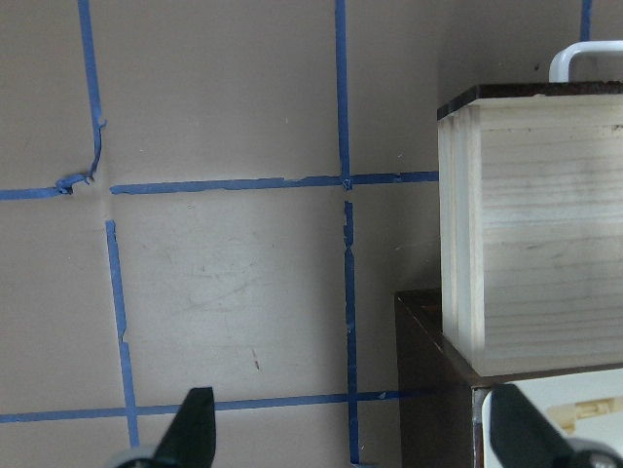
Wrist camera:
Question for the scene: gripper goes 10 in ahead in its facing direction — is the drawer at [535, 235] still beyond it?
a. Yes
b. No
b.
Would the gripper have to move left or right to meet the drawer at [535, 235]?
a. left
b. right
b.
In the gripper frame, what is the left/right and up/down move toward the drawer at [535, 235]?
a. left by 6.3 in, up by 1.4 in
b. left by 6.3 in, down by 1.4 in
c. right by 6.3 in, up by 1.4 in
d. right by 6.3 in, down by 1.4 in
c.
